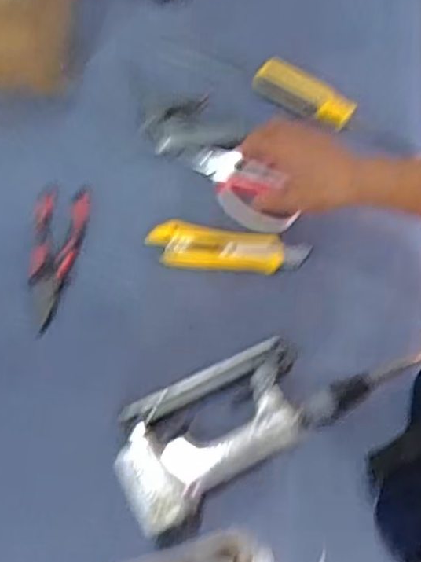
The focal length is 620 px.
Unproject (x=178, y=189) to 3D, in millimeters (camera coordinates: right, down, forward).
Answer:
(-34, -98, 680)

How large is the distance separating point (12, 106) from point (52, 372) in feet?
1.025

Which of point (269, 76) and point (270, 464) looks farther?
point (269, 76)

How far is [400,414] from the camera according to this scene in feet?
1.946

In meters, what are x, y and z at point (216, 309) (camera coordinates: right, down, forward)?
(0.007, 0.031, 0.661)

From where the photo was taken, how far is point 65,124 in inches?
29.60

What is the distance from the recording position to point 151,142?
695mm

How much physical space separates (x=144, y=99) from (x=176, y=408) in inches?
14.74

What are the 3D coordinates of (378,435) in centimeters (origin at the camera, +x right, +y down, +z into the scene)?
(16.3, 14.9, 59.0)

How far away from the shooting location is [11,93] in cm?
72.7

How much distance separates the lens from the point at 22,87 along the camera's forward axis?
2.352 ft

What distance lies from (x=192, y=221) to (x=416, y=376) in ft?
0.921

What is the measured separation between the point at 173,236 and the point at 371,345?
0.820 ft

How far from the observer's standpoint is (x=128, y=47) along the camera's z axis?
0.715 m

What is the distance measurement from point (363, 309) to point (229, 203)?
187mm

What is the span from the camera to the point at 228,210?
0.674 meters

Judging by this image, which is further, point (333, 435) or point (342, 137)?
point (342, 137)

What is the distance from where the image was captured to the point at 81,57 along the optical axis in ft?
2.346

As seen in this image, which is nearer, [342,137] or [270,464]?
[270,464]

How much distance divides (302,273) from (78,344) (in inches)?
9.91

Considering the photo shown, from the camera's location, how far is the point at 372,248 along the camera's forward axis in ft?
2.218
